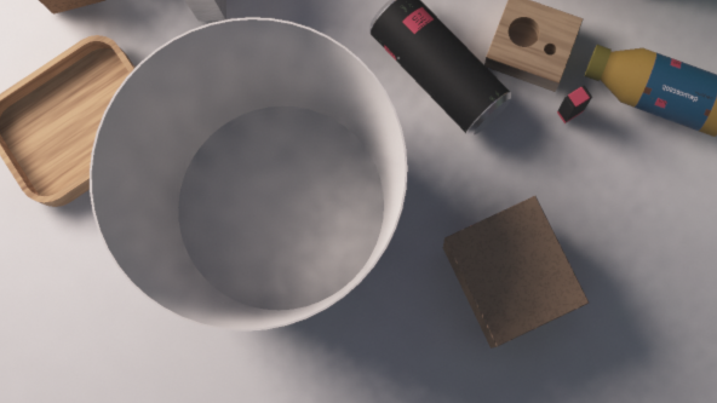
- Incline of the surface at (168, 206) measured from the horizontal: 82 deg
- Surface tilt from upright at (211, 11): 0 deg
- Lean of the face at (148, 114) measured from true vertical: 7 deg
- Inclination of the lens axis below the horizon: 80 deg
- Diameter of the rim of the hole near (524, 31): 28 millimetres
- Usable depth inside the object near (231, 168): 171 millimetres
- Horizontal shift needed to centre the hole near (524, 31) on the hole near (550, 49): 28 millimetres
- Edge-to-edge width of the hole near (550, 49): 11 millimetres
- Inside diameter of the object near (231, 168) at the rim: 228 millimetres
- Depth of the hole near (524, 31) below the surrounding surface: 19 millimetres
